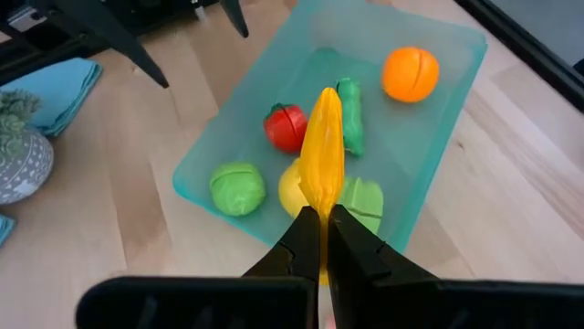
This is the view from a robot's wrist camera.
<question>To get the blue cloth located at (61, 82) over to the orange fruit located at (411, 73), would it have to go right or left in the image?
Options: right | left</question>
<answer>right</answer>
<question>If the gripper fingers can only open to 7 cm, is the orange fruit located at (411, 73) narrow enough to fit between them?
Options: No | Yes</question>
<answer>Yes</answer>
